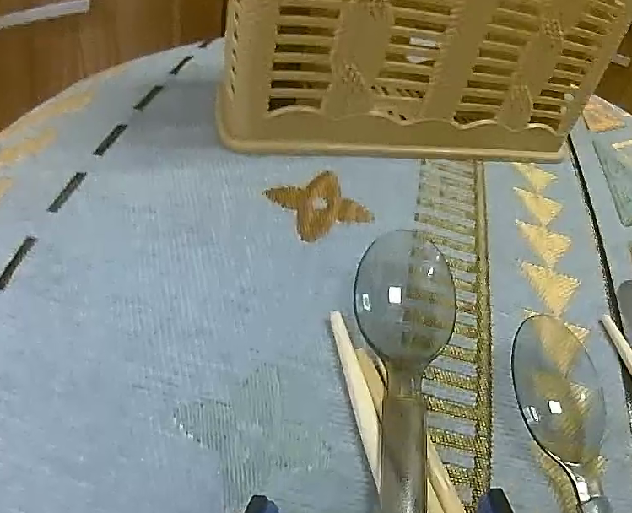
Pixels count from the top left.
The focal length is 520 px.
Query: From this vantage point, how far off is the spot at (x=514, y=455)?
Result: 141mm, roughly.
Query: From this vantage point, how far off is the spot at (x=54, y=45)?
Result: 372mm, roughly.
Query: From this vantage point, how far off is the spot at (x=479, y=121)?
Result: 242mm, roughly.
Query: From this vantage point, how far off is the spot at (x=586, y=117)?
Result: 332mm, roughly.
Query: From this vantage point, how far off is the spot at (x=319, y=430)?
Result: 141mm, roughly.
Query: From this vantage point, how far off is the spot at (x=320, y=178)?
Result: 224mm, roughly.
